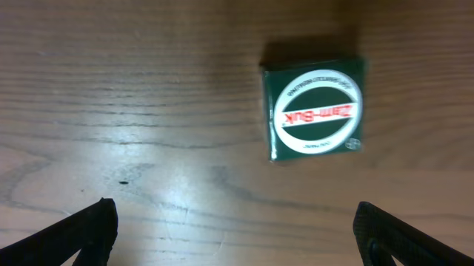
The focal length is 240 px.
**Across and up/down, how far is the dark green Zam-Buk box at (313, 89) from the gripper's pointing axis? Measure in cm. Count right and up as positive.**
4.7, 3.4

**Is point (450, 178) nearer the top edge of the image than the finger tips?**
yes

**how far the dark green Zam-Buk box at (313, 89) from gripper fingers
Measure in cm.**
9.2

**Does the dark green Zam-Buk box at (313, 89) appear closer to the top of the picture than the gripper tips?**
yes

